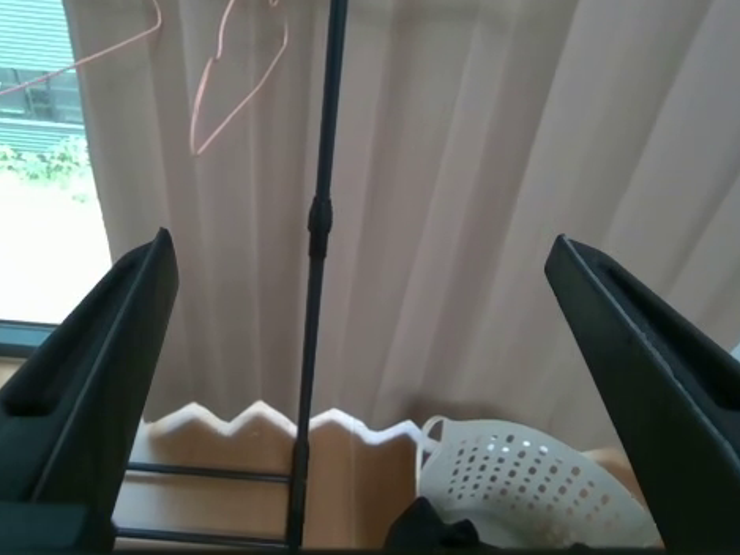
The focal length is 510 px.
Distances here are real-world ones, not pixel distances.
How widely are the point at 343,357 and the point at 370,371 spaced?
75mm

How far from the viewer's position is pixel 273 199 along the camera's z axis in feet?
3.221

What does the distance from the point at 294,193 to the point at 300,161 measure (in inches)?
2.63

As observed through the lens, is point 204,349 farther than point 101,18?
Yes

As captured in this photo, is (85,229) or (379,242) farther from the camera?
(85,229)

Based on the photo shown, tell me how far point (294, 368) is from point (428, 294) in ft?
1.275

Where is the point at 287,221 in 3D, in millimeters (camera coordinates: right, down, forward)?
(-162, -110, 1006)

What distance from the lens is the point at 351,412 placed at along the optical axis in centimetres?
138.6

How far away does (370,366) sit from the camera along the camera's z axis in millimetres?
1263

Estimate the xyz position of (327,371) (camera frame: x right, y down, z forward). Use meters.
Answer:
(-0.109, 0.238, 1.296)

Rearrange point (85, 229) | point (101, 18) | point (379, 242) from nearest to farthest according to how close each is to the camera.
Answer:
point (101, 18), point (379, 242), point (85, 229)

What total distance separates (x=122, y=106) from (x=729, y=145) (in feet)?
3.412

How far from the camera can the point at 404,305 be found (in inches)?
44.01

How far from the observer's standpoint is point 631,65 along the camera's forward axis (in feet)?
2.724

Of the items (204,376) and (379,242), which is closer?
(379,242)

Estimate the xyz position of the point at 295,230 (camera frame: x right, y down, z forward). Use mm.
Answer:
(-148, -92, 1014)

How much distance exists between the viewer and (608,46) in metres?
0.808

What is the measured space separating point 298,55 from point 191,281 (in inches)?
20.47

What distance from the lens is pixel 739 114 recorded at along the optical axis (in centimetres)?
88.7

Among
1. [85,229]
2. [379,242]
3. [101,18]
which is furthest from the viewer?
[85,229]

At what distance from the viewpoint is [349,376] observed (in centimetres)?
131.5

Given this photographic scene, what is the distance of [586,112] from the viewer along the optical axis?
0.873 m

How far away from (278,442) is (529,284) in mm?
759
